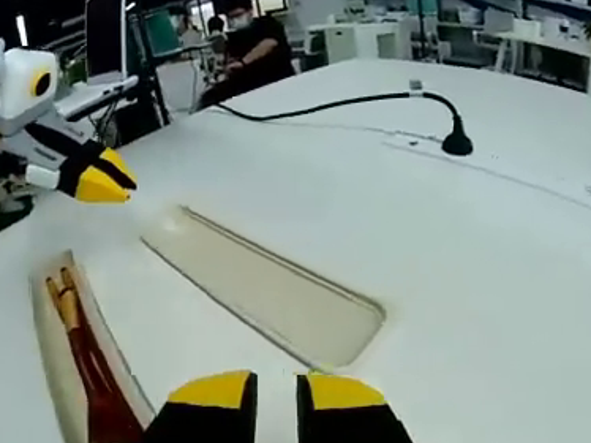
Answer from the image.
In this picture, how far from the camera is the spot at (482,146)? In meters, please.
0.354 metres
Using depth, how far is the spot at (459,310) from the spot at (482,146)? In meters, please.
0.261 metres
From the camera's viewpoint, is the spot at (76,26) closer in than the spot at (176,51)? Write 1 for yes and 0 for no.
0
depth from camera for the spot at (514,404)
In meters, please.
0.123 metres
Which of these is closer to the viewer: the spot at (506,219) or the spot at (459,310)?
the spot at (459,310)
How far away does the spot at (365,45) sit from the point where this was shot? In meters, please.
2.930 metres
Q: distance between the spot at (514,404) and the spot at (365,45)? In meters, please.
3.407 metres
